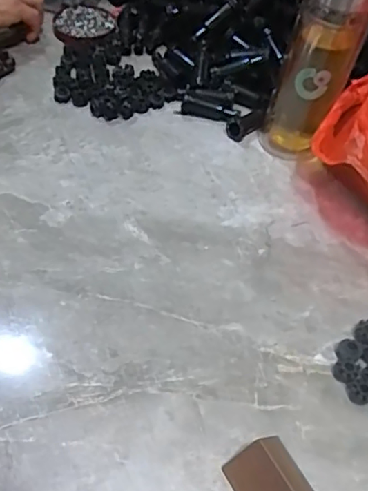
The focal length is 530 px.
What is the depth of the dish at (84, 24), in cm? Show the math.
Edge pixels: (52, 26), (116, 20)
Real span ≈ 8.4 cm
Span in pixels = √((116 − 52)² + (26 − 20)²) = 64 px
Distance from the camera = focal length × real span ÷ span in pixels = 530 × 8.4 ÷ 64 = 69.6 cm
